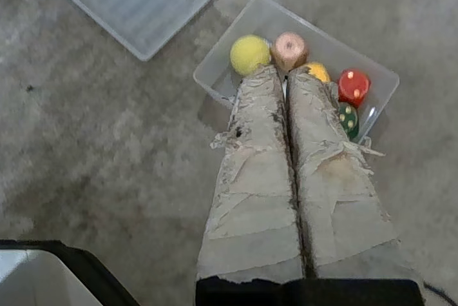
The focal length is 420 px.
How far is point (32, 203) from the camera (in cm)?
65.4
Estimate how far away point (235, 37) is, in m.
0.712
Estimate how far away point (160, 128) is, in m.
0.679
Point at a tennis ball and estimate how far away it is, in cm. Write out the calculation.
Location: (249, 48)
Opposite edges: (231, 63), (267, 43)
Span in the image = sqrt((267 - 231)^2 + (63 - 43)^2) = 41 px
Physical span ≈ 6.5 cm
Distance = focal length * physical span / span in the image = 420 * 6.5 / 41 = 66.6 cm
